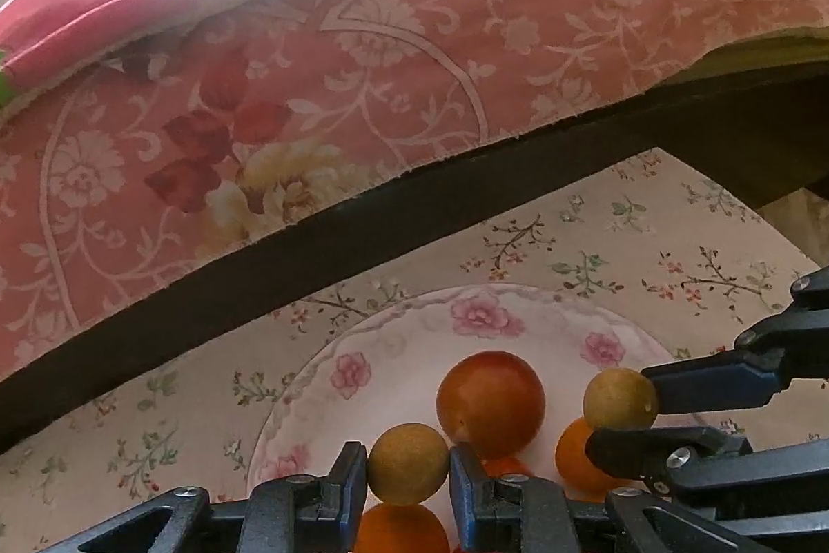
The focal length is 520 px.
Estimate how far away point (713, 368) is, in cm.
14.1
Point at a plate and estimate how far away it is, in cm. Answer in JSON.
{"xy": [377, 376], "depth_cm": 23.4}
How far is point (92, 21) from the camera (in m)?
0.162
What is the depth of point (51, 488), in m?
0.236
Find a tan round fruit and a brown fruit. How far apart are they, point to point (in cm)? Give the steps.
Tan round fruit: at (408, 460), depth ~ 15.2 cm
Brown fruit: at (492, 395), depth ~ 19.0 cm
Gap across the image ~ 3.5 cm
Depth gap = 19.0 - 15.2 = 3.8 cm
Straight-line distance = sqrt(gap across the image**2 + depth gap**2) = sqrt(3.5**2 + 3.8**2) = 5.2 cm
